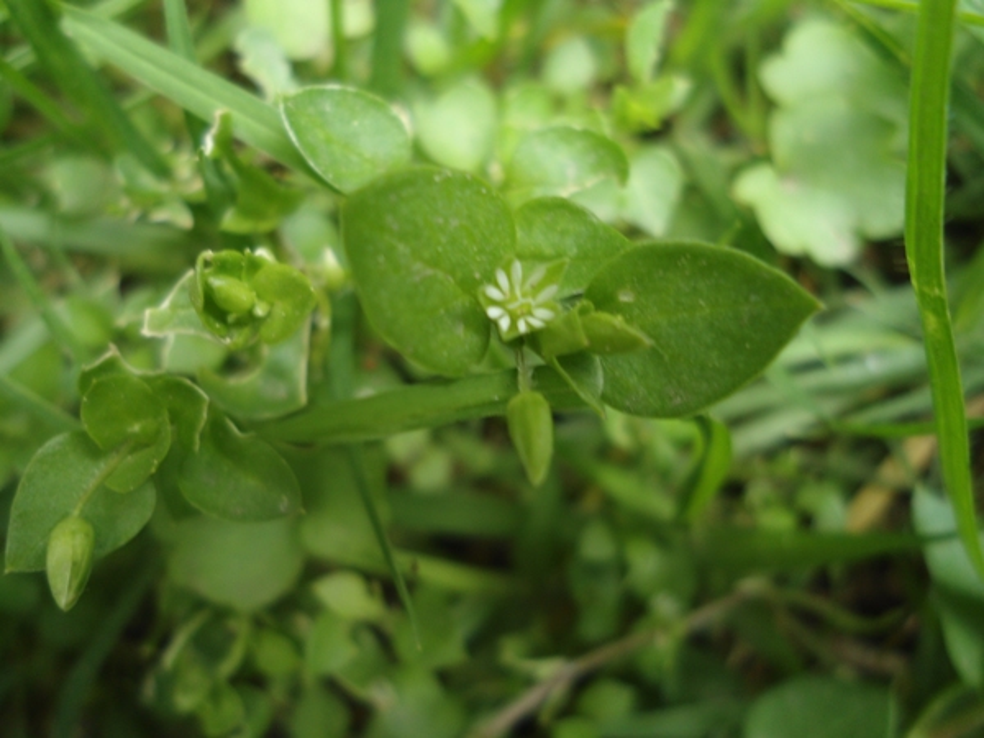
Query: Estimate, in the real 3D scene, the distance from the leaf pair at (619, 277) to the green leaf at (830, 146). Report lengths in centimeters.
Result: 4.8 cm
Query: Tell me how long the green leaf at (830, 146) is, end to end. Report lengths in centimeters.
Result: 2.4 cm
Query: Tell me the distance between the camera and the blade of grass at (356, 453). Report lengths in centimeters.
Result: 8.4 cm
Query: I'm about to grab the broad oval leaf at (694, 323). How wide is it? Report lengths in centimeters.
Result: 1.0 cm
